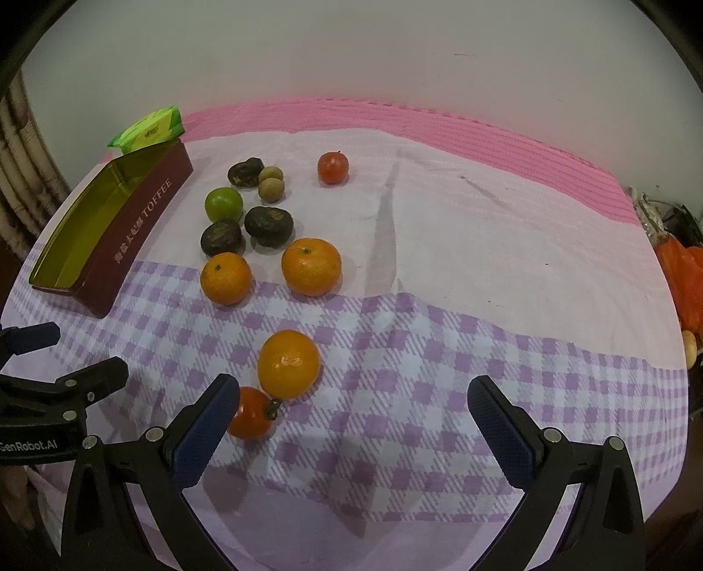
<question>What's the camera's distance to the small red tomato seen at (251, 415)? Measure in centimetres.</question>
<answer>12.9 cm</answer>
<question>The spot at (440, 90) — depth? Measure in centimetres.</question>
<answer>34.1 cm</answer>
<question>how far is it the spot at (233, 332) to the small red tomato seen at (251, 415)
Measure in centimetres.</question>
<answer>6.9 cm</answer>
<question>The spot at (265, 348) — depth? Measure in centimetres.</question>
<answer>14.4 cm</answer>
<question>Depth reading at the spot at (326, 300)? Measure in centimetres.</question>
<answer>19.1 cm</answer>
